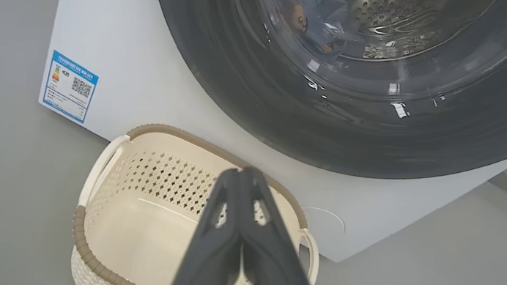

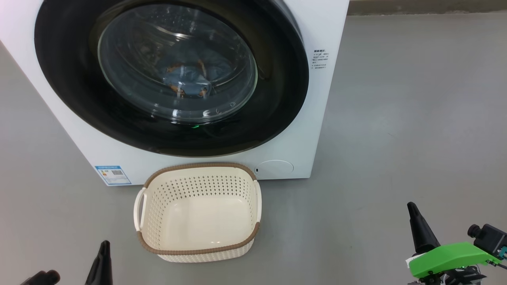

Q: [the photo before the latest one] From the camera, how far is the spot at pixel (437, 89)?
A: Approximately 15.6 inches
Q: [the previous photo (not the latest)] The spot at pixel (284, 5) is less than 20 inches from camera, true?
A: Yes
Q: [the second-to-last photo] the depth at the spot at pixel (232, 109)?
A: Approximately 16.3 inches
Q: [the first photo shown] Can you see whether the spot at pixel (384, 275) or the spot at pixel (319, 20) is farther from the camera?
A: The spot at pixel (384, 275)
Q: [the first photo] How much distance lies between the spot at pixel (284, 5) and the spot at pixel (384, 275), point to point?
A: Approximately 22.1 inches
